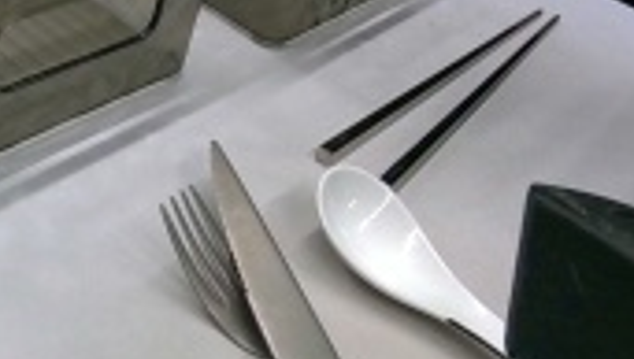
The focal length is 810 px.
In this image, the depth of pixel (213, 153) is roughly 305mm.
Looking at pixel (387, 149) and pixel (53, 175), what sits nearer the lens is pixel (53, 175).
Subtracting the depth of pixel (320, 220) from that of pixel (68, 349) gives -83mm.
